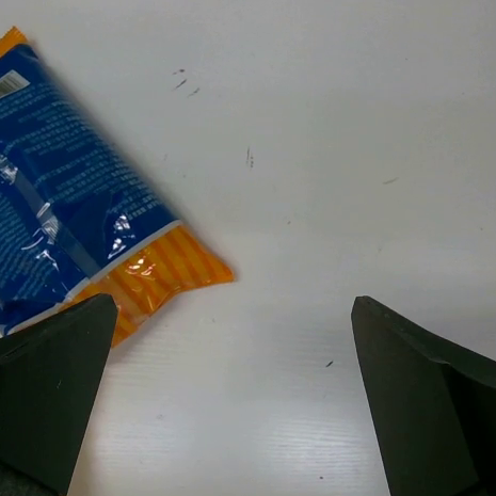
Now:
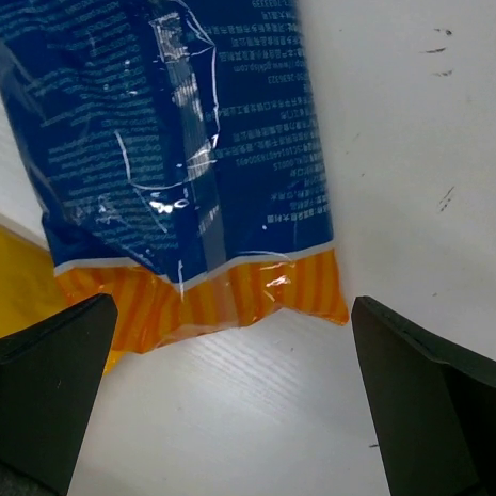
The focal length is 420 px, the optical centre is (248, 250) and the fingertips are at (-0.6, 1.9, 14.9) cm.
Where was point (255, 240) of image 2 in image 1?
[112, 244]
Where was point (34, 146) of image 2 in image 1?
out of view
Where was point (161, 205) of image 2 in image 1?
[38, 254]
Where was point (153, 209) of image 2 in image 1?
[35, 259]
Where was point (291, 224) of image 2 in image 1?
[132, 222]
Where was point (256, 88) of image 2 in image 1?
[60, 157]
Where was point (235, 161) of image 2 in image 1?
[64, 201]
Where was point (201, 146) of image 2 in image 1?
[41, 205]
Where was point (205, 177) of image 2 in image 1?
[52, 220]
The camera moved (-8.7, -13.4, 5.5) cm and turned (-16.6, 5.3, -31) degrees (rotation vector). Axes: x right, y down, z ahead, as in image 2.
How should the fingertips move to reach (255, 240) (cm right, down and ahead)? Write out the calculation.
In image 1: (112, 244)
Lens distortion: small
Corrected for the turn = (112, 244) rotated by (16.6, -5.3, 31) degrees = (117, 32)
Disparity in y = 32 - 240 = -208 px
Pixels from centre = 32 - 250 = -218 px
Depth = (focal length * move down - pixels from centre * move ahead) / disparity = (420 * (-13.4) - (-218) * 5.5) / (-208) = (-5628 - (-1199)) / (-208) = -4429 / (-208) = 21.3 cm
Right of the camera = (x - centre x) * depth / focal length = (255 - 248) * 21.3 / 420 = 0.4 cm
Down from the camera = (y - centre y) * depth / focal length = (240 - 250) * 21.3 / 420 = -0.5 cm
Offset = (right, down, depth) - fingertips = (0.4, -0.5, 21.3) - (-0.6, 1.9, 14.9) = (1.0, -2.4, 6.4) cm
Would closing now pinch that exact spot? no
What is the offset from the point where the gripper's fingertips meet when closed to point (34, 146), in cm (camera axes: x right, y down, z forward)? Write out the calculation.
In image 1: out of view, so can't triangulate
Depth ≈ 21.4 cm
Right of the camera = (x - centre x) * depth / focal length = (34 - 248) * 21.4 / 420 = -10.9 cm
Down from the camera = (y - centre y) * depth / focal length = (146 - 250) * 21.4 / 420 = -5.3 cm
Offset = (right, down, depth) - fingertips = (-10.9, -5.3, 21.4) - (-0.6, 1.9, 14.9) = (-10.3, -7.2, 6.5) cm
Would closing now pinch that exact spot? no
